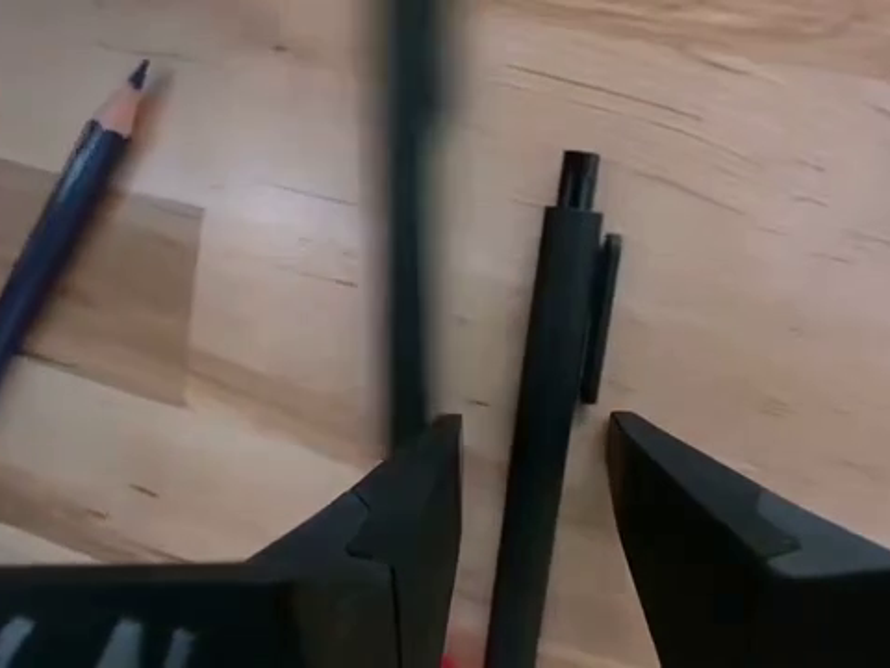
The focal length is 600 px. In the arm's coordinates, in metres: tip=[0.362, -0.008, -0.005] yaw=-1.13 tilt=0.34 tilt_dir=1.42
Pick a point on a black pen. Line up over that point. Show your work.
Black pen: pixel (546, 353)
Going straight down, the gripper lands at: (545, 437)
Offset right in the image ≈ 0.001 m
Offset up in the image ≈ 0.015 m
Image right, in the arm's axes = (cos(yaw), sin(yaw)) = (cos(-1.13), sin(-1.13)) = (0.427, -0.904)
Image up, in the arm's axes = (-sin(yaw), cos(yaw)) = (0.904, 0.427)
Move = offset right · image right + offset up · image up = 0.001 · (0.427, -0.904) + 0.015 · (0.904, 0.427) = (0.014, 0.006) m
Goal = tip + move = (0.362, -0.008) + (0.014, 0.006) = (0.376, -0.002) m
Length of the move = √(0.014² + 0.006²) = 0.015 m
Lined up before moving (within 0.02 m)? 0.015 < 0.02, so yes
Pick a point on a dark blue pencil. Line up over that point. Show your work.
Dark blue pencil: pixel (23, 307)
Going straight down, the gripper lands at: (545, 437)
Offset right in the image ≈ -0.118 m
Offset up in the image ≈ 0.020 m
Image right, in the arm's axes = (cos(yaw), sin(yaw)) = (cos(-1.13), sin(-1.13)) = (0.427, -0.904)
Image up, in the arm's axes = (-sin(yaw), cos(yaw)) = (0.904, 0.427)
Move = offset right · image right + offset up · image up = -0.118 · (0.427, -0.904) + 0.020 · (0.904, 0.427) = (-0.032, 0.115) m
Goal = tip + move = (0.362, -0.008) + (-0.032, 0.115) = (0.330, 0.107) m
Length of the move = √((-0.032)² + 0.115²) = 0.119 m
Lined up before moving (within 0.02 m)? 0.119 ≥ 0.02, so no
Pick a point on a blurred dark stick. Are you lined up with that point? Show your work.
Blurred dark stick: pixel (412, 223)
Going straight down, the gripper lands at: (545, 437)
Offset right in the image ≈ -0.026 m
Offset up in the image ≈ 0.038 m
Image right, in the arm's axes = (cos(yaw), sin(yaw)) = (cos(-1.13), sin(-1.13)) = (0.427, -0.904)
Image up, in the arm's axes = (-sin(yaw), cos(yaw)) = (0.904, 0.427)
Move = offset right · image right + offset up · image up = -0.026 · (0.427, -0.904) + 0.038 · (0.904, 0.427) = (0.023, 0.040) m
Goal = tip + move = (0.362, -0.008) + (0.023, 0.040) = (0.385, 0.032) m
Length of the move = √(0.023² + 0.040²) = 0.046 m
Lined up (within 0.02 m)? 0.046 ≥ 0.02, so no
